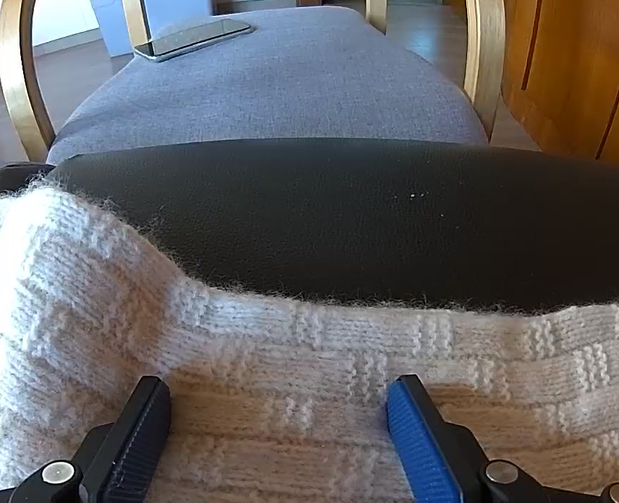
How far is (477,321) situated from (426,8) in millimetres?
2564

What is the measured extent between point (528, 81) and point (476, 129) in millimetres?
931

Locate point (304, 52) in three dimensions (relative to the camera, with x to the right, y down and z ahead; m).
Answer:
(-0.003, -0.244, 0.505)

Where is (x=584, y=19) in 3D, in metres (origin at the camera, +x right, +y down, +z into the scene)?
(0.640, -0.532, 0.771)

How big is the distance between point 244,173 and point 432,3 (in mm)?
2608

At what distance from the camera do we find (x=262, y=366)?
12.1 centimetres

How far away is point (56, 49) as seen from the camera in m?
2.00

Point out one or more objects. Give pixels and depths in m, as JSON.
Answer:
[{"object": "phone", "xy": [196, 38], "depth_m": 0.562}, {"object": "grey-cushioned chair", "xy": [268, 78], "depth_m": 0.453}, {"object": "counter", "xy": [427, 237], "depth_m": 0.164}]

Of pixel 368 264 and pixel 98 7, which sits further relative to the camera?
pixel 98 7

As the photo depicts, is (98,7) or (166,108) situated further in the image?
(98,7)

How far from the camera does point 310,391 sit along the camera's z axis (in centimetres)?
11.6

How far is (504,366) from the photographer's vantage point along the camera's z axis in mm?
120

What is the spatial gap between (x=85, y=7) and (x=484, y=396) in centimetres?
253.4

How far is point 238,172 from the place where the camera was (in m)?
0.20

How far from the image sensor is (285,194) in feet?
0.60

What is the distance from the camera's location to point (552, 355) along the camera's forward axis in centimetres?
12.1

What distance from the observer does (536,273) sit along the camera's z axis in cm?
15.2

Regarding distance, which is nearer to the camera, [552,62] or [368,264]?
[368,264]
